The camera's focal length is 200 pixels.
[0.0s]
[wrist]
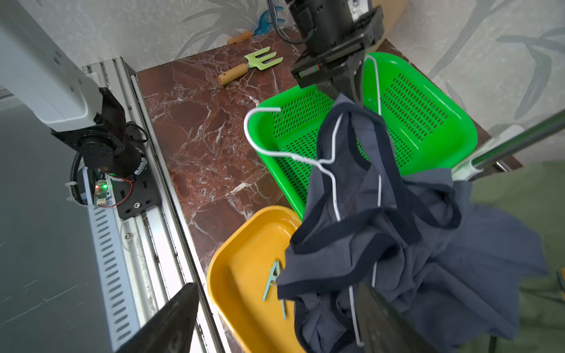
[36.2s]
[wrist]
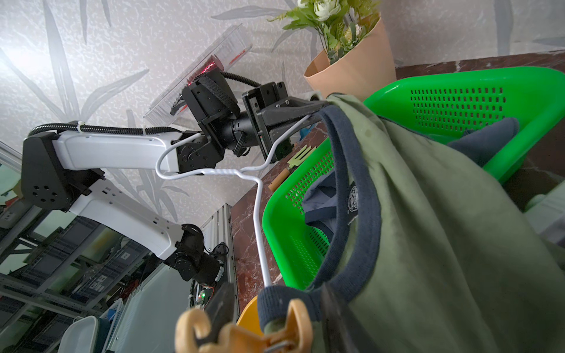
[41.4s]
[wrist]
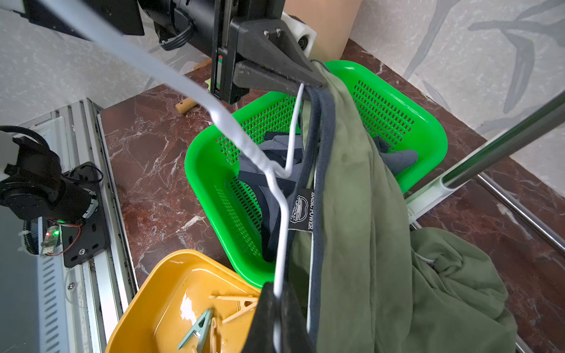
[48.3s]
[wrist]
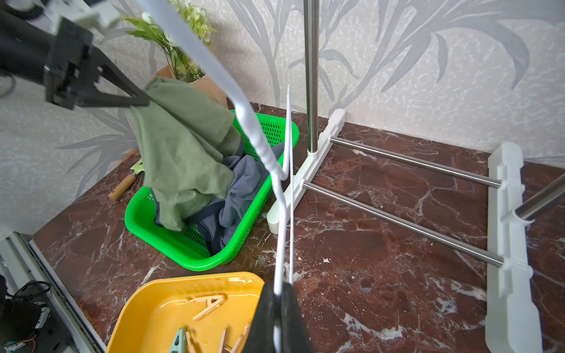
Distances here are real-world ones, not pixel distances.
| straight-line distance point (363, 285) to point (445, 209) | 23 cm |
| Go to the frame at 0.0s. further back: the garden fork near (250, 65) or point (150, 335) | the garden fork near (250, 65) |
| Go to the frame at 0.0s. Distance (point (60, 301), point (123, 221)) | 13 cm |
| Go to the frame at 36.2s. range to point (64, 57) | 54 cm |
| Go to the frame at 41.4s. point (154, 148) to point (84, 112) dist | 25 cm |
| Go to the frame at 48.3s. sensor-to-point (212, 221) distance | 40 cm |
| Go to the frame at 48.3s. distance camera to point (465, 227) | 38 cm |
